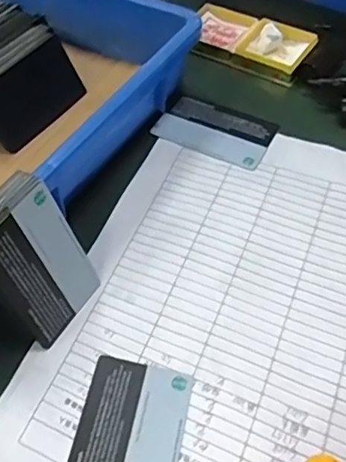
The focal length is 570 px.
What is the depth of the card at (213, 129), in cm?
43.1
